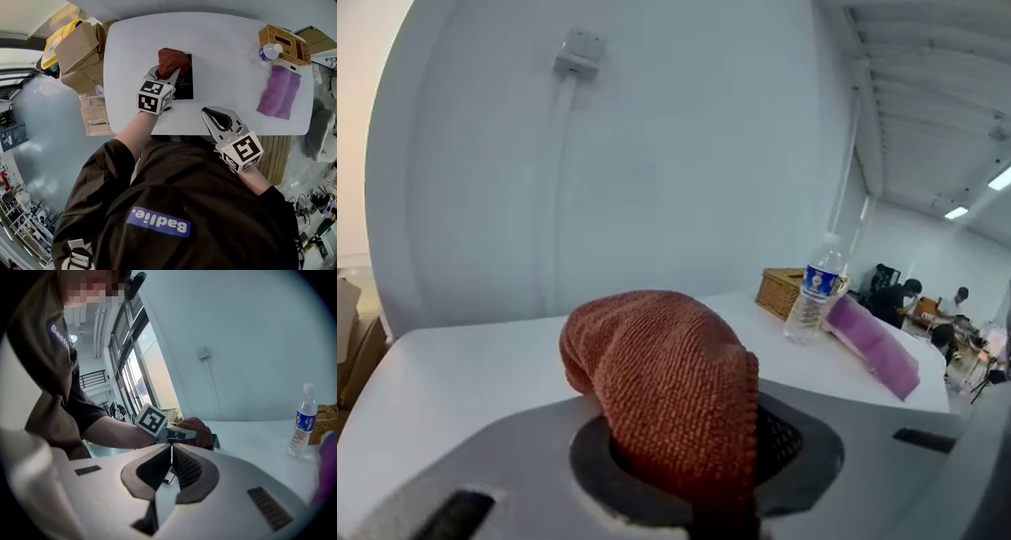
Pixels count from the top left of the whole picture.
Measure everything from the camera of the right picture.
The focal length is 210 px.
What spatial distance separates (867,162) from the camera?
6.865 ft

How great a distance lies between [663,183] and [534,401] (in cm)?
48.4

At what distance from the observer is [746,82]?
503 millimetres

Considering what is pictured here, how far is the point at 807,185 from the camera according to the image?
0.964 m

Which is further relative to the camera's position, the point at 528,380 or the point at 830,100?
the point at 830,100

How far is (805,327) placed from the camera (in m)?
0.353

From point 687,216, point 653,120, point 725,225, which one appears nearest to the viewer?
point 653,120

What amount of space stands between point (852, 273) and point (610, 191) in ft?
16.048

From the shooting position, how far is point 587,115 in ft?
1.129

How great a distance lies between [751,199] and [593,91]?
58.9 cm

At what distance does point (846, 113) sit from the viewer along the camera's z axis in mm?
1081

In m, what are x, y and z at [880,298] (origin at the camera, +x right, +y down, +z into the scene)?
(2.683, 0.382, 1.940)

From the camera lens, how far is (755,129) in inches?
23.45

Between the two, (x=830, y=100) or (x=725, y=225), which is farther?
(x=830, y=100)

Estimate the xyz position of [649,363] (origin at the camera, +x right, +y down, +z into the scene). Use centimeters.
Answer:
(-1.0, 3.4, 7.3)

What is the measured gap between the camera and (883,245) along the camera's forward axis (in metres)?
2.979

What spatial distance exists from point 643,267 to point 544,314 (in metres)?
0.260
